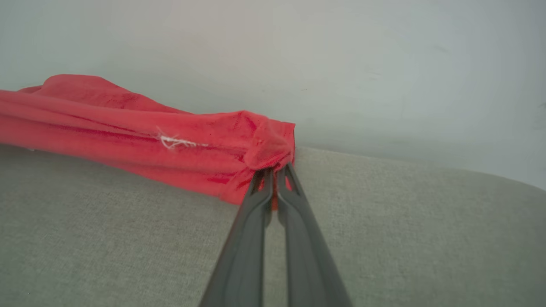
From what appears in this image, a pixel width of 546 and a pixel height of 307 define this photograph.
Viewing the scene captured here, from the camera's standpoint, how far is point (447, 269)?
0.172 meters

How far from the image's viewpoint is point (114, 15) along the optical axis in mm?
294

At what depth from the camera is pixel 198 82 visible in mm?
361

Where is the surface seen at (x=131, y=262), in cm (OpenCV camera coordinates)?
(-11.4, 8.8, 16.5)

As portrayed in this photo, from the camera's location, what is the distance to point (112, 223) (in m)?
0.186

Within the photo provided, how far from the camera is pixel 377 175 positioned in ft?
0.800

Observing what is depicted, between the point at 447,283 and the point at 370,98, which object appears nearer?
the point at 447,283

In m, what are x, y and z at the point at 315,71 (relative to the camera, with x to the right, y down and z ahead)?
(0.065, -0.124, 0.315)

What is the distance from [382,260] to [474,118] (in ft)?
1.035

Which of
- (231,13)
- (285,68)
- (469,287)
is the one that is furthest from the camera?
(285,68)

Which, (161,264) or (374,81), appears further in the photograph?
(374,81)

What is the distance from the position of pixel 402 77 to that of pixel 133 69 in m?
0.442

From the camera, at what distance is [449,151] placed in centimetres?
38.6

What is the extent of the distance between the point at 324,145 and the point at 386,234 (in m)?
0.254

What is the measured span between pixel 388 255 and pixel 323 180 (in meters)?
0.091

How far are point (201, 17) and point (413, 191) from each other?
13.59 inches

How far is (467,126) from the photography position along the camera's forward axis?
1.117ft

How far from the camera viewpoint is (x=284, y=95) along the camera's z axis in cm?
35.5

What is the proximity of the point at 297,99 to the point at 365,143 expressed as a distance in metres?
0.163

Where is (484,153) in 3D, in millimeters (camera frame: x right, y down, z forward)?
(393, -1, 375)

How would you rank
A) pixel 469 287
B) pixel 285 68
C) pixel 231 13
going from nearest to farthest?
pixel 469 287 < pixel 231 13 < pixel 285 68

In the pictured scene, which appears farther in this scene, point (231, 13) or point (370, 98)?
point (370, 98)

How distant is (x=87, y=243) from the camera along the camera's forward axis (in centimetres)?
17.3
